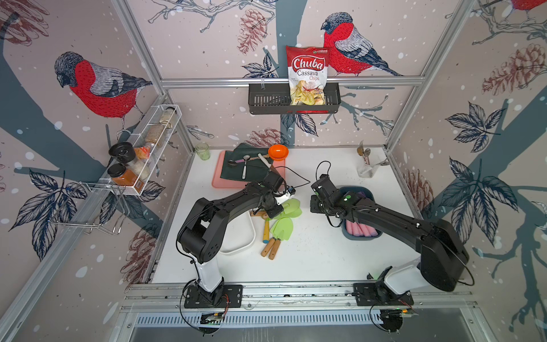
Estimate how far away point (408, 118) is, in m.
1.085
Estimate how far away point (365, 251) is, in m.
0.848
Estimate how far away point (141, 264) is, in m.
0.833
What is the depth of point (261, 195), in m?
0.655
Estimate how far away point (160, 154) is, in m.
0.787
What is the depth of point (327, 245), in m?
0.870
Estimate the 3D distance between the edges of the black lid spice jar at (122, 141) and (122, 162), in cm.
7.0
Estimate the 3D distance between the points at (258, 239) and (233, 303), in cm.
24.1
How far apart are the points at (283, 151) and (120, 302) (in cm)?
91.3
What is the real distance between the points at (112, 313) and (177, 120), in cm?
74.4
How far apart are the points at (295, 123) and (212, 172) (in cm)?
53.6
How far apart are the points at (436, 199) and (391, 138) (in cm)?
43.3
